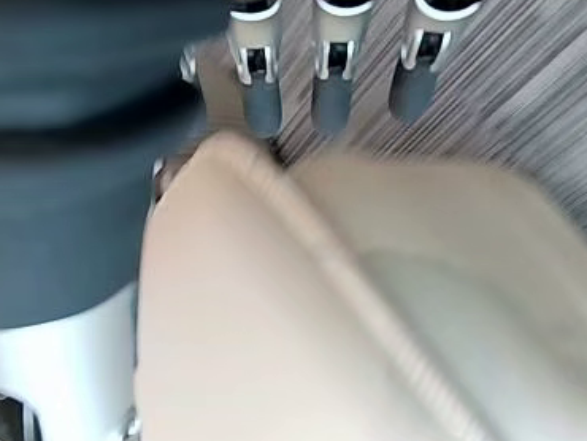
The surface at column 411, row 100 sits 183 mm from the camera.
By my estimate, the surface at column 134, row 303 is 69 mm from the camera.
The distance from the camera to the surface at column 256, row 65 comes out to 157 mm.
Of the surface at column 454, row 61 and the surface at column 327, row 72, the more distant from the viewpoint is the surface at column 454, row 61.
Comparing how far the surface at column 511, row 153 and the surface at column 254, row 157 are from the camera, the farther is the surface at column 511, row 153.
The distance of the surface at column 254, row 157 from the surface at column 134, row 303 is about 251 mm.
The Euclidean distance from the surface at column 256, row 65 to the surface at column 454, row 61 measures 549 mm.
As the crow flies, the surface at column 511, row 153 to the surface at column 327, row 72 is 509 mm.
